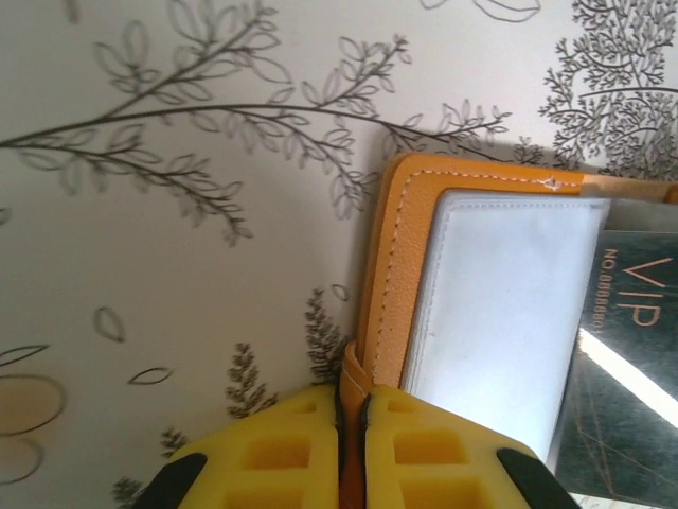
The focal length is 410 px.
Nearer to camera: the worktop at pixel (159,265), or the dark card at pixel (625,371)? worktop
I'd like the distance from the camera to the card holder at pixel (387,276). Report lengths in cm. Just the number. 8.5
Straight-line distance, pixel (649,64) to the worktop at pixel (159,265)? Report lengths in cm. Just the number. 13.7
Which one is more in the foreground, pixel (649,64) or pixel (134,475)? pixel (134,475)
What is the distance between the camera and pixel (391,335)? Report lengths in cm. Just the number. 9.0
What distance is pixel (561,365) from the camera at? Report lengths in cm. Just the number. 11.8
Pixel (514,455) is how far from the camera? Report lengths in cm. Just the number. 6.0
